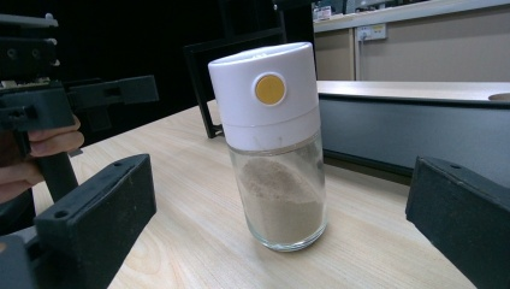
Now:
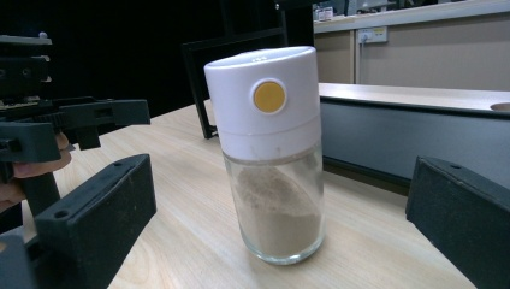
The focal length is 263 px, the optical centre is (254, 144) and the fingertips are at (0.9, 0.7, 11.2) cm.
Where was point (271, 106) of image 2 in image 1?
[272, 98]
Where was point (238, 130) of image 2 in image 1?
[242, 122]
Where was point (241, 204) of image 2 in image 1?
[246, 193]
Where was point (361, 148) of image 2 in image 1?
[361, 141]
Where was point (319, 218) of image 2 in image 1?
[321, 206]
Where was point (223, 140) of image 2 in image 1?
[227, 132]
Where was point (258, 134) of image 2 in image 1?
[260, 125]
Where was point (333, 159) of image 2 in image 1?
[334, 152]
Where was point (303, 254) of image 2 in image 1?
[307, 240]
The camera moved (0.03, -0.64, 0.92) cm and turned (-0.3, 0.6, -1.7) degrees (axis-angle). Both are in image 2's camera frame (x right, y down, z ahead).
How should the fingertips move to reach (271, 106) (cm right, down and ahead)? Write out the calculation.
In image 1: (272, 98)
Lens distortion: small
Without the rotation = (272, 98) rotated by (0.3, -0.6, 1.7) degrees = (271, 97)
Shift in y = 97 - 106 = -9 px, too small to triangulate
Depth: about 14.1 cm
Right of the camera = (x - centre x) * depth / focal length = (271 - 254) * 14.1 / 263 = 0.9 cm
Down from the camera = (y - centre y) * depth / focal length = (106 - 144) * 14.1 / 263 = -2.0 cm
From the fingertips = (right, down, depth) - fingertips = (0.9, -2.0, 14.1) - (0.9, 0.7, 11.2) = (0.0, -2.7, 2.9) cm
Between the fingers? no
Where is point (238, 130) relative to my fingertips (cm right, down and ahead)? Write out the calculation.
In image 1: (242, 122)
Lens distortion: small
Without the rotation = (242, 122) rotated by (0.3, -0.6, 1.7) degrees = (240, 120)
Shift in y = 120 - 130 = -10 px
Pixels from centre = 120 - 144 = -24 px
Depth = (focal length * move down - pixels from centre * move ahead) / shift = (263 * (-0.64) - (-24) * 0.92) / (-10) = (-168.32 - (-22.08)) / (-10) = -146.24 / (-10) = 14.6 cm
Right of the camera = (x - centre x) * depth / focal length = (238 - 254) * 14.6 / 263 = -0.9 cm
Down from the camera = (y - centre y) * depth / focal length = (130 - 144) * 14.6 / 263 = -0.8 cm
From the fingertips = (right, down, depth) - fingertips = (-0.9, -0.8, 14.6) - (0.9, 0.7, 11.2) = (-1.8, -1.5, 3.4) cm
Between the fingers? no
